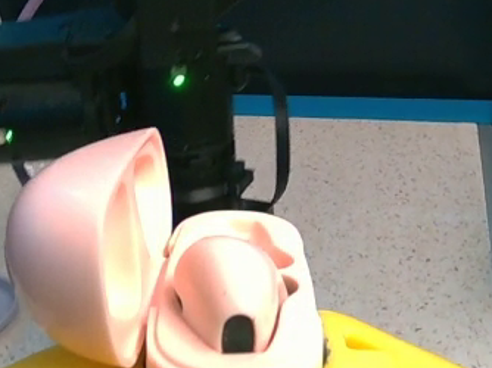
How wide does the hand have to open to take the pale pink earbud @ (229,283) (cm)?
around 1.3 cm
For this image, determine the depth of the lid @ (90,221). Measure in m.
around 0.059 m
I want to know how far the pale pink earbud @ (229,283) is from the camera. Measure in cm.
around 6.0 cm
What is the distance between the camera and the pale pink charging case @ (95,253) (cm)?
around 5.8 cm
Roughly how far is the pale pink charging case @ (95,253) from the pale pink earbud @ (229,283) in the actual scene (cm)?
around 1.4 cm
